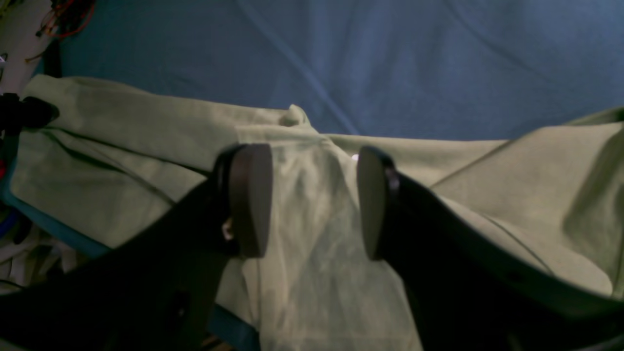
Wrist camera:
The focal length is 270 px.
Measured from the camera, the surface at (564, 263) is 6 inches away.
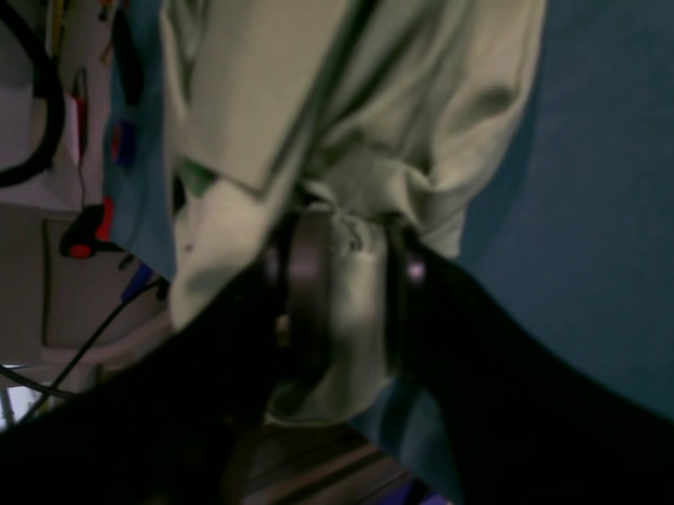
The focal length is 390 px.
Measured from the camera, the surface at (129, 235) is 17 inches away.
